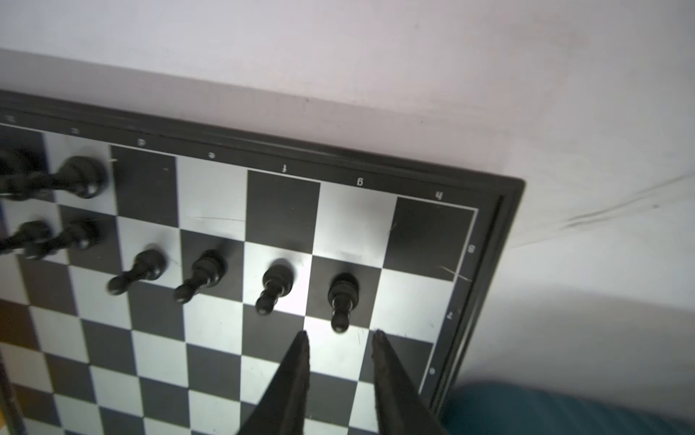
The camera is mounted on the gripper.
**Question:** Relative to the gripper's current aim, how far over and up or down is the board at (210, 187)?
**Answer:** left by 6.1 cm, up by 4.1 cm

**Question:** How far forward must the end effector still travel before its fingertips draw even with the board at (210, 187)?
**Answer:** roughly 5.0 cm

